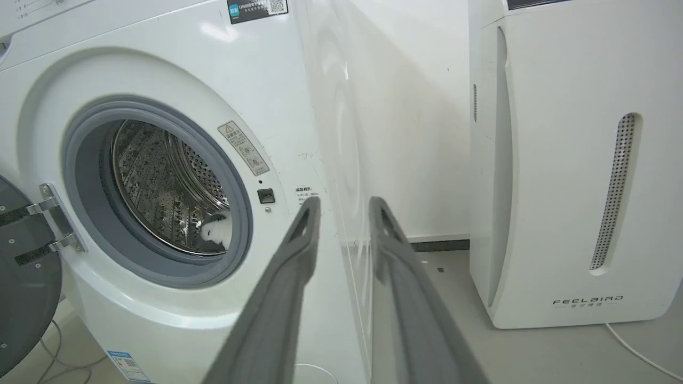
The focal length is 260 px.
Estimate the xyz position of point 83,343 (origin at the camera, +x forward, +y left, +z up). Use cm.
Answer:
(79.8, 82.8, -49.7)

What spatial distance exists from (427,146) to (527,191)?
38.1cm

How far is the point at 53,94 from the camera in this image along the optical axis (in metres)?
0.367

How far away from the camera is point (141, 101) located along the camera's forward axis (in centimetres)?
35.4

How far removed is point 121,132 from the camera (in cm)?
48.6

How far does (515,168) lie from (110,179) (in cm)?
76.9

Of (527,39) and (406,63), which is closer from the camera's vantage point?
(527,39)

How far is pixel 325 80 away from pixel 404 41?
45.6 centimetres

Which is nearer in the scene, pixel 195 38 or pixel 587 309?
pixel 195 38

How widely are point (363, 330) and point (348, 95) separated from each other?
0.553 m

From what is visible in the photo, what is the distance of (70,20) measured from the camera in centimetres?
30.5

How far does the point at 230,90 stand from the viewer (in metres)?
0.312

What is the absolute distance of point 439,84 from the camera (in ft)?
2.438

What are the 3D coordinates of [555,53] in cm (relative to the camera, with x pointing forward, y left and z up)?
(38.2, -32.6, 20.7)

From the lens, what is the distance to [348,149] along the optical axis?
1.899 ft

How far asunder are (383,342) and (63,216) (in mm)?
726

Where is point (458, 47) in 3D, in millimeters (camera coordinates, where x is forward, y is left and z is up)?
(705, -323, 391)

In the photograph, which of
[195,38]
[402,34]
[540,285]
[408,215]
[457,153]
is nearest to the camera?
[195,38]

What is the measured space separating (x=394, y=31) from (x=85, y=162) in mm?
756

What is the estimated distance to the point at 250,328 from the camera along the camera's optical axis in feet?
0.211

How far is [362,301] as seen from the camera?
1.655 feet

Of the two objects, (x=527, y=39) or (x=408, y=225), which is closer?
(x=527, y=39)

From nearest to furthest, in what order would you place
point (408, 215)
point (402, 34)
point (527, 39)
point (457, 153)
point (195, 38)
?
point (195, 38) < point (527, 39) < point (402, 34) < point (457, 153) < point (408, 215)
